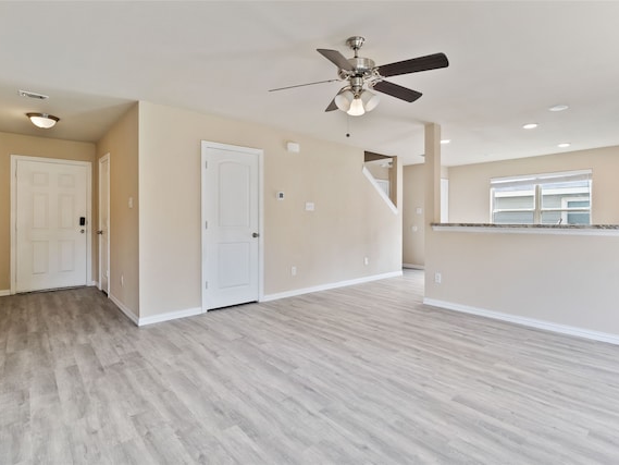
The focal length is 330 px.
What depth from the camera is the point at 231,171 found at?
4404 mm

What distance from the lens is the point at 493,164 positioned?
24.9 feet

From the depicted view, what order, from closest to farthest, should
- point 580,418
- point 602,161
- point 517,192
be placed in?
1. point 580,418
2. point 602,161
3. point 517,192

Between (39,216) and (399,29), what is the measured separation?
5.88 meters

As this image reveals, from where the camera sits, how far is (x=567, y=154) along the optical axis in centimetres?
656

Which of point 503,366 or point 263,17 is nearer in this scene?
point 263,17

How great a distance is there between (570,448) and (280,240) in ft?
12.6

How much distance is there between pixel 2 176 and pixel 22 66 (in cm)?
313

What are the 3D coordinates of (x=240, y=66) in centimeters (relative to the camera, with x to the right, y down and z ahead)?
(-58, -141, 284)

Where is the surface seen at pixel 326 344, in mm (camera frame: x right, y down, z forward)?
(164, 1062, 3162)

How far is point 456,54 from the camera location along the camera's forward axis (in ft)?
8.69

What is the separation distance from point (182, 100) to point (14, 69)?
4.55 feet

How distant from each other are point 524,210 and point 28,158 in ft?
30.3

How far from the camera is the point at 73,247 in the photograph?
5.62 meters

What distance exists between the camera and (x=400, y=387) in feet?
7.72

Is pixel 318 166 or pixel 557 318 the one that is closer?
pixel 557 318

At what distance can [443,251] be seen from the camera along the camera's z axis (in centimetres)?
456

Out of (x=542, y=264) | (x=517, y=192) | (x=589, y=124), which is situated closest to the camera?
(x=542, y=264)

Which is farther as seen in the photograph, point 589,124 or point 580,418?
point 589,124

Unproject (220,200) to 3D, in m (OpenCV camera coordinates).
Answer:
(-1.15, -0.41, 4.32)

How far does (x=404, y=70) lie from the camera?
2.32 m

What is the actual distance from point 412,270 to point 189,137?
5711 mm

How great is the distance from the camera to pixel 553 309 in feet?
11.9
